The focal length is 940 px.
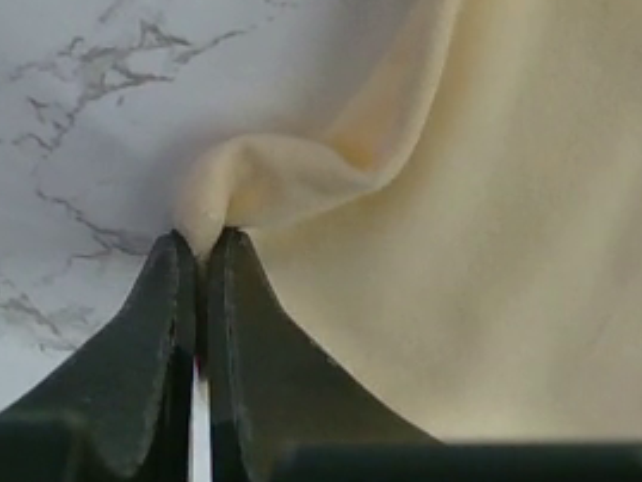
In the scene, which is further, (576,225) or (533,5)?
(576,225)

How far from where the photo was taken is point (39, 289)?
0.155m

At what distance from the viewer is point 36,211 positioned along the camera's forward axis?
5.74 inches

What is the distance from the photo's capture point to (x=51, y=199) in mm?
145

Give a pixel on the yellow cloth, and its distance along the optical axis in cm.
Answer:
(631, 110), 14.3 cm

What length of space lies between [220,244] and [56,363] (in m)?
0.049

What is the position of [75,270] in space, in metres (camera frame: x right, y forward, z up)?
(-0.041, 0.153, -0.005)

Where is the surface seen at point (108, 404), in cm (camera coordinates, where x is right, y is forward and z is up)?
(-1.9, 8.2, -1.4)

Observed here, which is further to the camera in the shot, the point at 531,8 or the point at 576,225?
the point at 576,225

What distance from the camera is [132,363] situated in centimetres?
9.2

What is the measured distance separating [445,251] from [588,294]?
0.027 meters

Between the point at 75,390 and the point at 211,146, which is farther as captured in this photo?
the point at 211,146

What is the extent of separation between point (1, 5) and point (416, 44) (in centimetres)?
5.9

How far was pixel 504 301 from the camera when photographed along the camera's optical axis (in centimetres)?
16.0

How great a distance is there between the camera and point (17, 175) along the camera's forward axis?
0.465 feet

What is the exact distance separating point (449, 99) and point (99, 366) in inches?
2.74

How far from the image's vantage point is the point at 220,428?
79 mm

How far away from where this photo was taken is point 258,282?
4.72 inches
